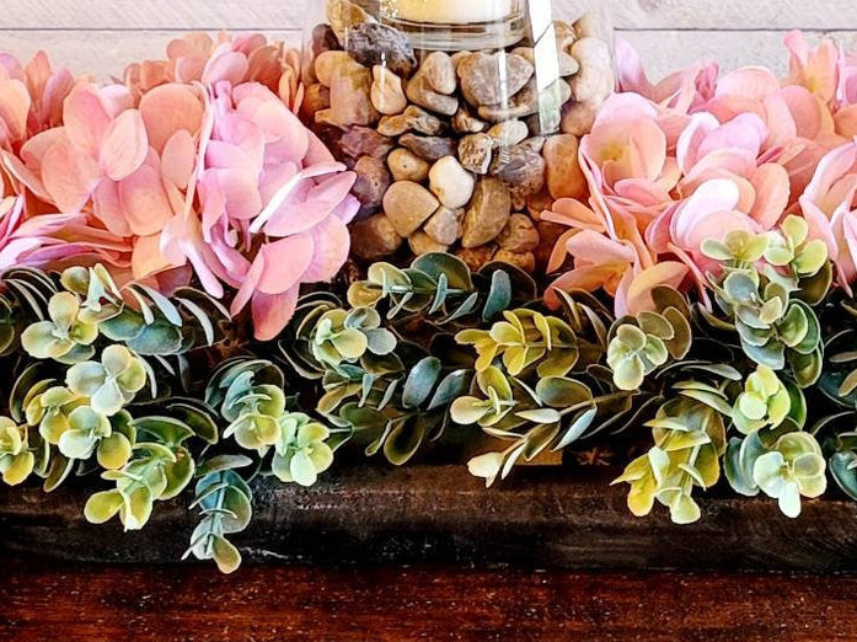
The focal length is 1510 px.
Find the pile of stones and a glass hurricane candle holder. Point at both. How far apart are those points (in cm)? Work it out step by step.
Pile of stones: pixel (456, 132), depth ≈ 65.7 cm
Glass hurricane candle holder: pixel (456, 48), depth ≈ 66.2 cm
Offset across the image ≈ 3.7 cm
Depth offset = 66.2 - 65.7 = 0.5 cm
Total distance = sqrt(offset across the image^2 + depth offset^2) = sqrt(3.7^2 + 0.5^2) = 3.7 cm
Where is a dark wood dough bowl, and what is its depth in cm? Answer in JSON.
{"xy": [505, 527], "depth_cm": 65.2}
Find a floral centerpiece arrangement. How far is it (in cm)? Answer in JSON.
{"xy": [321, 356], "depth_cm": 62.9}
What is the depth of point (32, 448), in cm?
63.0
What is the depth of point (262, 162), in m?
0.641
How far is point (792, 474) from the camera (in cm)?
60.4
